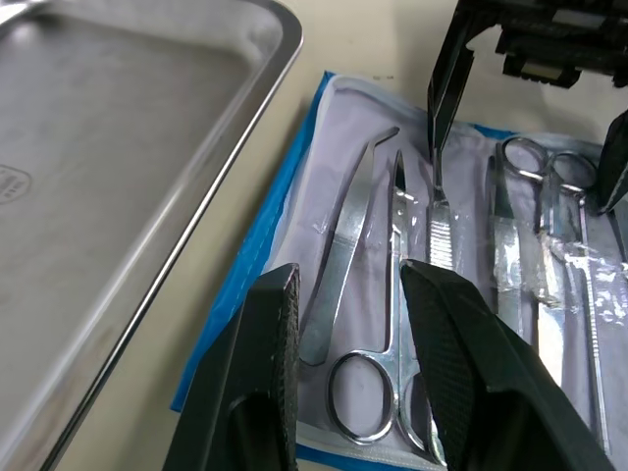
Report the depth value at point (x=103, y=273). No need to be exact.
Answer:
Roughly 0.15 m from the viewpoint.
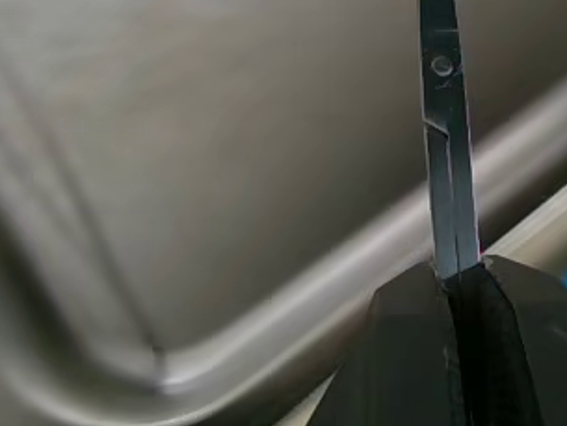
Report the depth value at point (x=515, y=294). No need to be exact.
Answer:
Roughly 0.08 m from the viewpoint.
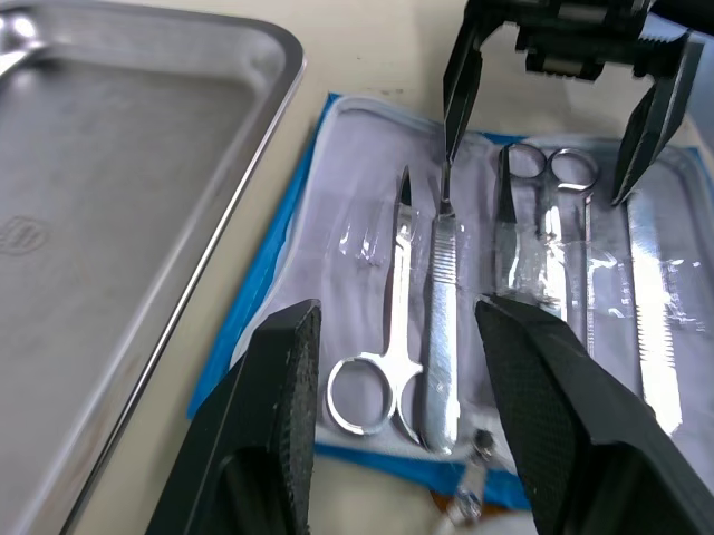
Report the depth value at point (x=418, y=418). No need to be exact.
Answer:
Roughly 0.15 m from the viewpoint.
